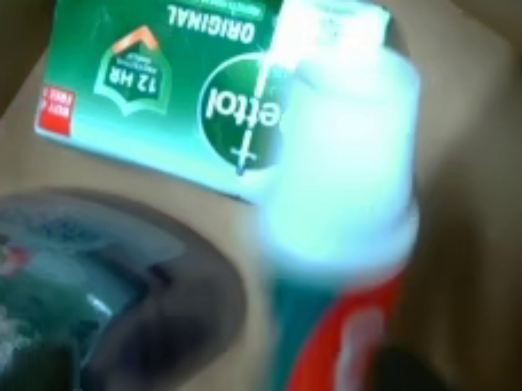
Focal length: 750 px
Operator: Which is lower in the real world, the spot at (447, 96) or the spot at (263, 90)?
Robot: spot at (447, 96)
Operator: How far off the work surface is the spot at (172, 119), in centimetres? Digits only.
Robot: 3.0
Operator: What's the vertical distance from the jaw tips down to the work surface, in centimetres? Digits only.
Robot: 11.4
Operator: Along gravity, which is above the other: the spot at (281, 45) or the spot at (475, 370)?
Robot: spot at (281, 45)
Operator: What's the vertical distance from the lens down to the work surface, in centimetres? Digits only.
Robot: 20.4
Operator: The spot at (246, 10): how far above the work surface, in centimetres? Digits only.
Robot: 2.9
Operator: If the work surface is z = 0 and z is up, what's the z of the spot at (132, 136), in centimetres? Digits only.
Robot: 3.0
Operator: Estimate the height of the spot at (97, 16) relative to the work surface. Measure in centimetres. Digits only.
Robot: 2.9
